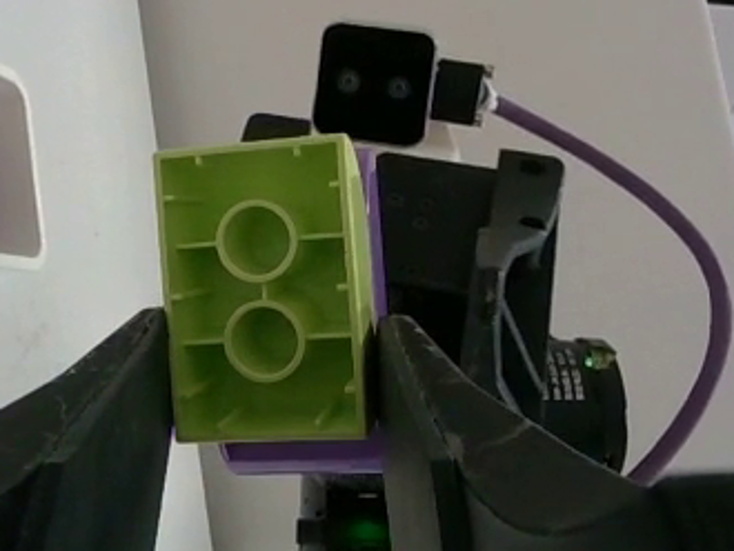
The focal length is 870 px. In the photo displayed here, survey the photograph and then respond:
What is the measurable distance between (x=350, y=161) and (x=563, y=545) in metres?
0.098

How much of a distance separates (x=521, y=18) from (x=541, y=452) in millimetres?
804

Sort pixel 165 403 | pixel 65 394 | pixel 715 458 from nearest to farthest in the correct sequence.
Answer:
pixel 65 394, pixel 165 403, pixel 715 458

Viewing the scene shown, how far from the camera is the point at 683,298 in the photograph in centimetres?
81.7

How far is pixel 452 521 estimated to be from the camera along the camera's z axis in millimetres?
71

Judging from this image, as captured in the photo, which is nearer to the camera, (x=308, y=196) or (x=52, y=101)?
(x=308, y=196)

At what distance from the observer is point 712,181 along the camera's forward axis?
2.682 ft

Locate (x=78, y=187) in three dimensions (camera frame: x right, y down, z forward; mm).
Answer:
(-208, -64, 616)

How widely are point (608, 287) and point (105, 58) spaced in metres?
0.498

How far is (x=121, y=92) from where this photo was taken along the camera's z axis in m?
0.744

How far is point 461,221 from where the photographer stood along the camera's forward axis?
10.91 inches

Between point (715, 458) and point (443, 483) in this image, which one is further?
point (715, 458)

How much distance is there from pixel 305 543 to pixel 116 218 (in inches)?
15.67

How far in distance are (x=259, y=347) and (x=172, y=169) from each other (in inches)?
1.25

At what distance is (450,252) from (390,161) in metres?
0.039

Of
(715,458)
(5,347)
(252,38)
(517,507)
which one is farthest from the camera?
(252,38)

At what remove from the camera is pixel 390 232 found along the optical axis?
27.4 cm

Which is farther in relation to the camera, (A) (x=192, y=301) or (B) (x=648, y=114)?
(B) (x=648, y=114)

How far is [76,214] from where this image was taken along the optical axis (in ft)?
1.981

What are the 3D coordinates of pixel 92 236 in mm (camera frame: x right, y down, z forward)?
(-201, -29, 626)

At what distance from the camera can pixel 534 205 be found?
0.258 metres

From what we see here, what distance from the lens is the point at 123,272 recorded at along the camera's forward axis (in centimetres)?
68.2

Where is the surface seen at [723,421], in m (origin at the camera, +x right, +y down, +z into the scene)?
(0.321, 0.131, 0.806)
